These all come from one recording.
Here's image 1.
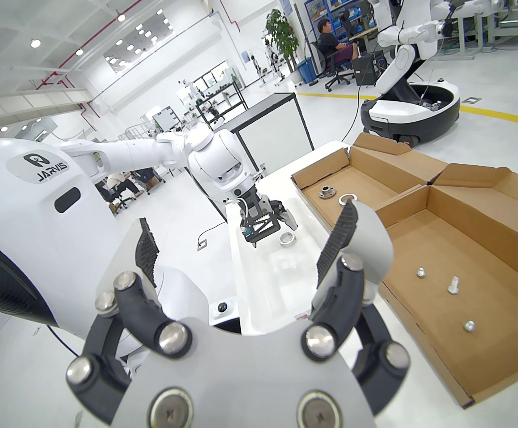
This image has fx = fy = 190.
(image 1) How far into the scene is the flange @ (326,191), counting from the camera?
Depth: 0.62 metres.

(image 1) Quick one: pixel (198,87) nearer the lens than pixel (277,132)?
no

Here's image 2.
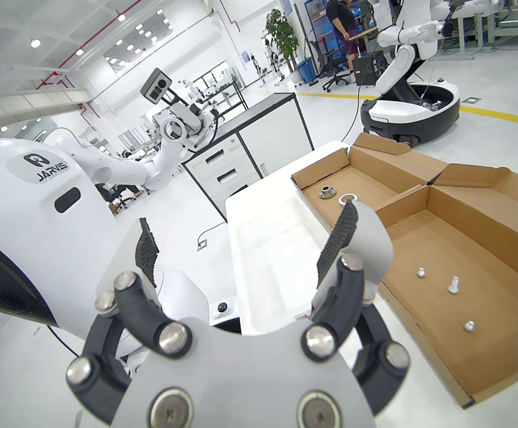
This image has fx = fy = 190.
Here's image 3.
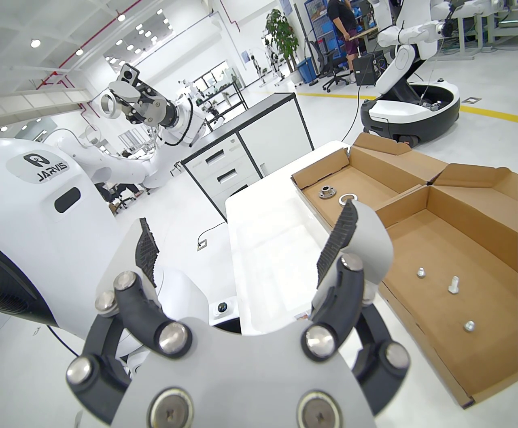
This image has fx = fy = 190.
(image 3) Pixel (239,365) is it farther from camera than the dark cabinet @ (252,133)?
no

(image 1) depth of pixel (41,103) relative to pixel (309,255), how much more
About 4.25 metres.

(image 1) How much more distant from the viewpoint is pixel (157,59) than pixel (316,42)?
1.03 metres more distance.

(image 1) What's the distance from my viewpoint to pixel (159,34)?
5.23 metres, roughly.

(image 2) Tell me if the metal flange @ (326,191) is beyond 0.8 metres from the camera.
no

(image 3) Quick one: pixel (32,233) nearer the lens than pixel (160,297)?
yes

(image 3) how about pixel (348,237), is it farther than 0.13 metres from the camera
no

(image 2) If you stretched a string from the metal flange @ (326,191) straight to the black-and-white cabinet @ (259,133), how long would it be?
Roughly 0.62 metres.

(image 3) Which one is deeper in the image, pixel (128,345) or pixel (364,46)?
pixel (364,46)

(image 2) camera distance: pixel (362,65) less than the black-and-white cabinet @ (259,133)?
no

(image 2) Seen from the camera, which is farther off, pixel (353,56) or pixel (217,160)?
pixel (353,56)

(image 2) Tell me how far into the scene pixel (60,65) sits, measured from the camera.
Around 5.07 metres.

